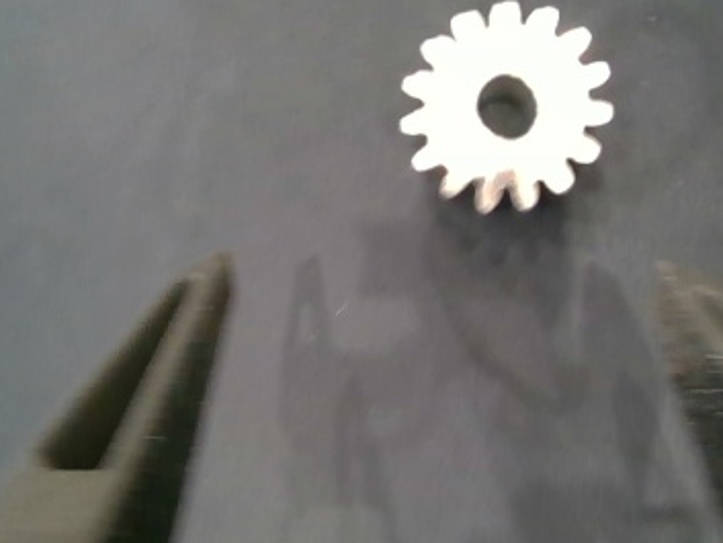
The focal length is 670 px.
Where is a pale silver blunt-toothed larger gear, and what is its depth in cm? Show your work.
Location: (504, 60)
Endpoints: (414, 111), (604, 101)
Apparent size = √((604 - 414)² + (111 - 101)²) = 190 px
True size ≈ 4.6 cm
Depth = focal length × true size / apparent size = 670 × 4.6 / 190 = 16.2 cm
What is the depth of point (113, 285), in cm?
21.1
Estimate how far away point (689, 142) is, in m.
0.189
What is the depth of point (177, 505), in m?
0.093
